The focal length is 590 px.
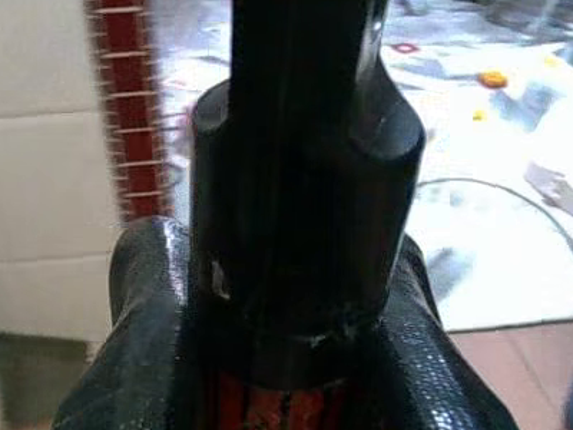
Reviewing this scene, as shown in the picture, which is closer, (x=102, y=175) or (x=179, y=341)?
(x=179, y=341)

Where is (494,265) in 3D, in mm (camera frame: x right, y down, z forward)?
(428, 108, 1269)

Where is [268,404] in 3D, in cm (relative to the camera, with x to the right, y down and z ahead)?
(-0.2, 2.4, 7.2)

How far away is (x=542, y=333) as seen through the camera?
3.717ft

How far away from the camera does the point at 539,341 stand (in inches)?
43.85

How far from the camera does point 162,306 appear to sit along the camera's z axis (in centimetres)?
7.4

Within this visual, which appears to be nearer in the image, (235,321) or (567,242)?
(235,321)

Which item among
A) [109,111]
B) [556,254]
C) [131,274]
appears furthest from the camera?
[556,254]

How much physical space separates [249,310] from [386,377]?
17 millimetres

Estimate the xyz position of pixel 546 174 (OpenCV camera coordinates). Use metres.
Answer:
(0.594, -0.092, 1.433)

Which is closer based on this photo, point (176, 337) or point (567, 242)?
point (176, 337)

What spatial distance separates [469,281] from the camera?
1.228 meters

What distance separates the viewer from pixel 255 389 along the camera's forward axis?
0.070 metres

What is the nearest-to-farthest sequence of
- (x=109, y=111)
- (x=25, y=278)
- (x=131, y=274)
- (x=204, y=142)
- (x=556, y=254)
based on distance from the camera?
(x=204, y=142) → (x=131, y=274) → (x=109, y=111) → (x=25, y=278) → (x=556, y=254)

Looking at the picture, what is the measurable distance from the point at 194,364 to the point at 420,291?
32 mm

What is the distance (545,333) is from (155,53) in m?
0.869

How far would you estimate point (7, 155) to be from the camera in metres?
0.749

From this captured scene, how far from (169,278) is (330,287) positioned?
2.8cm

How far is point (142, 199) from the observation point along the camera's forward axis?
0.817 m

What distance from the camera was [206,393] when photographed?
7.4 cm

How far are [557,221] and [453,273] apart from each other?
30.8 centimetres

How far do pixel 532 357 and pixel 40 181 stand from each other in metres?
0.883

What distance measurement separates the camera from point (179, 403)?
0.060 meters
